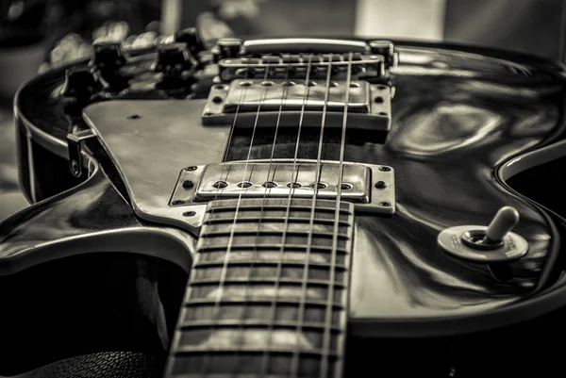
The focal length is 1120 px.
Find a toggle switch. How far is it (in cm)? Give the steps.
Position in the image: (486, 239)
Opposite edges: (439, 244), (522, 237)
Size in pixels = sqrt((522 - 439)^2 + (244 - 237)^2) = 83 px
Real size ≈ 3.2 cm
Depth = focal length * real size / size in pixels = 1120 * 3.2 / 83 = 43.2 cm
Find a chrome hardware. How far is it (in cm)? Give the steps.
Position in the image: (287, 182)
Opposite edges: (177, 180), (394, 186)
Size in pixels = sqrt((394 - 177)^2 + (186 - 180)^2) = 217 px
Real size ≈ 9.1 cm
Depth = focal length * real size / size in pixels = 1120 * 9.1 / 217 = 47.0 cm
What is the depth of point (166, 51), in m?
0.660
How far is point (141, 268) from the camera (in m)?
0.461
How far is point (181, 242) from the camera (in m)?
0.441
